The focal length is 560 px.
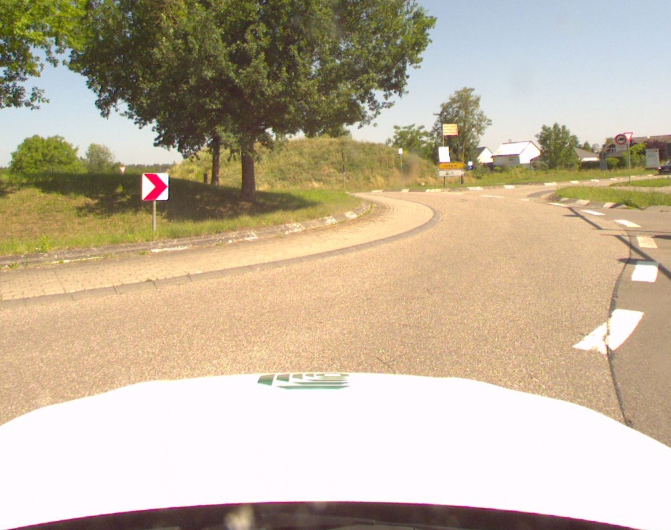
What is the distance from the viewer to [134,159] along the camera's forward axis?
399 inches

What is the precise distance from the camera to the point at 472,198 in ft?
73.9

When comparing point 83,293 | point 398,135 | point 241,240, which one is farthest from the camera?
point 398,135

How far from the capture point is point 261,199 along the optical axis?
1625cm

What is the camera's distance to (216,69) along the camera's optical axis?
11.1 metres

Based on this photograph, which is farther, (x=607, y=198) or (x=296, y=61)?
(x=607, y=198)

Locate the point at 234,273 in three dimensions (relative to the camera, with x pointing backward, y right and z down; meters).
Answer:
(-7.89, -1.43, 0.10)

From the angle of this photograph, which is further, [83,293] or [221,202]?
[221,202]

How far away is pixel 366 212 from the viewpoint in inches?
628

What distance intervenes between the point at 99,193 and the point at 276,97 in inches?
210

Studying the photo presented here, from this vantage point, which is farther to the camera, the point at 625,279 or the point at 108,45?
the point at 108,45

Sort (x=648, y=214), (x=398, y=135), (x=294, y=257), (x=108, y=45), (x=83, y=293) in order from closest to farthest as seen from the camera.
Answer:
(x=83, y=293) → (x=294, y=257) → (x=108, y=45) → (x=648, y=214) → (x=398, y=135)

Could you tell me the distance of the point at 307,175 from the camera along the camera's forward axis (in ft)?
148

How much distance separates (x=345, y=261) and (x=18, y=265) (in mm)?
4802

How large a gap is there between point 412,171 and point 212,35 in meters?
38.3

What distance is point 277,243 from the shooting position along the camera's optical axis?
33.2 ft

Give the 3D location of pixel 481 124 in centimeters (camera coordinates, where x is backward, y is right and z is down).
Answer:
(-3157, 819, -790)

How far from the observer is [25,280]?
23.3 ft

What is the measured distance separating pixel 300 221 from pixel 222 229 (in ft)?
7.32

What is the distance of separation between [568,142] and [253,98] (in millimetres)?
58554

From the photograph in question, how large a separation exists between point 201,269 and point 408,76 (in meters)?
9.12

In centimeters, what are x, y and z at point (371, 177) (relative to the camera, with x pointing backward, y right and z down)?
(-4538, 281, -706)

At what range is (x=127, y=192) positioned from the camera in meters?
14.1
